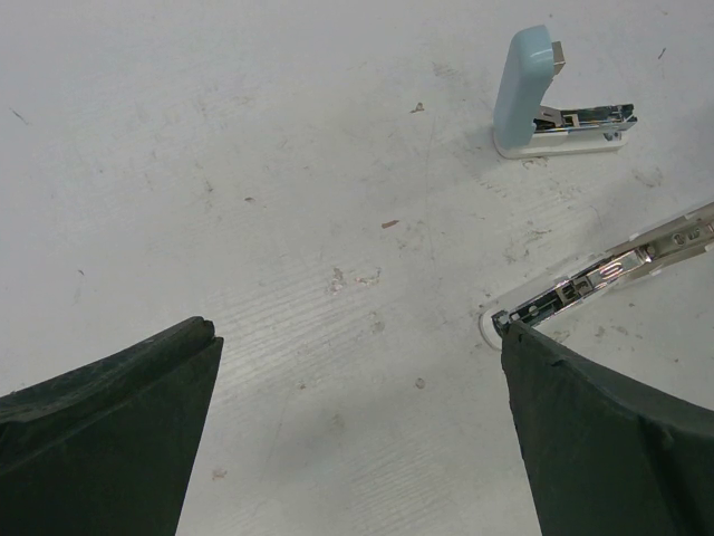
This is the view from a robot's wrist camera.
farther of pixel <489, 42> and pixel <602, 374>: pixel <489, 42>
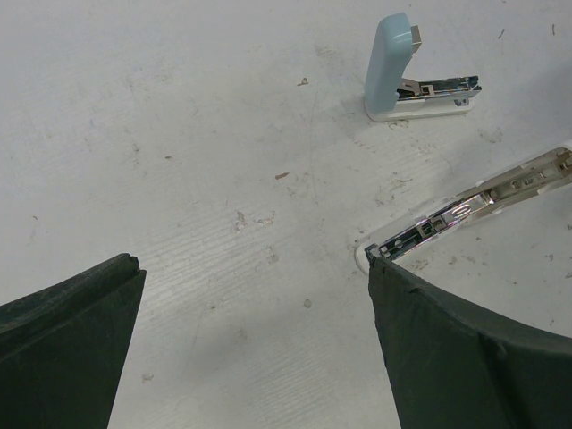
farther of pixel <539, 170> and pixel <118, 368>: pixel <539, 170>
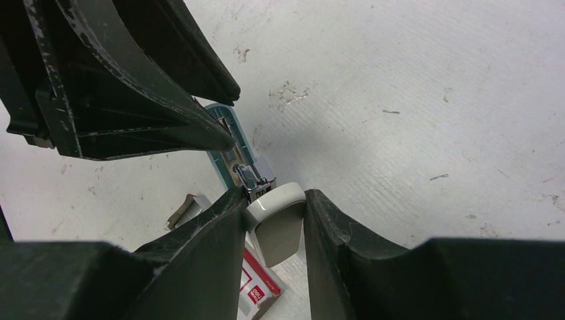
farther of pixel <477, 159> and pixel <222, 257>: pixel <477, 159>
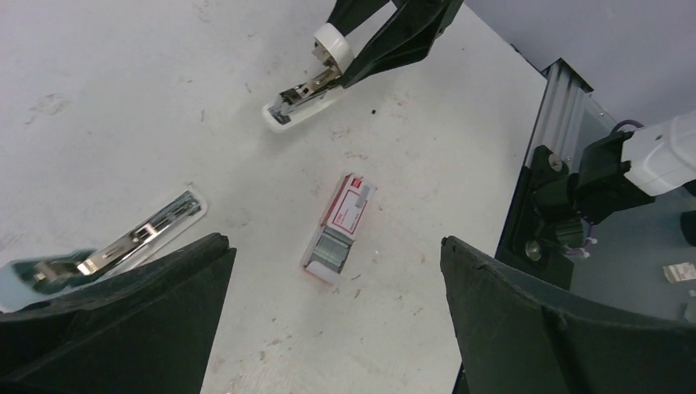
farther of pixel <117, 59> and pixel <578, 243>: pixel <578, 243>
